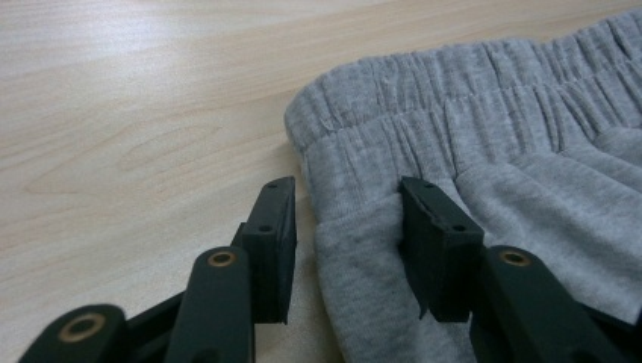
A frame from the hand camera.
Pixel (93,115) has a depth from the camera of 12.0 centimeters.
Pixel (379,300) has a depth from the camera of 8.6 centimeters.
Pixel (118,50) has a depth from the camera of 13.5 centimeters.
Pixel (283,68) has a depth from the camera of 14.8 centimeters.
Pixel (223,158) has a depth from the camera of 12.3 centimeters.
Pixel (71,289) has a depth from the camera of 9.5 centimeters.
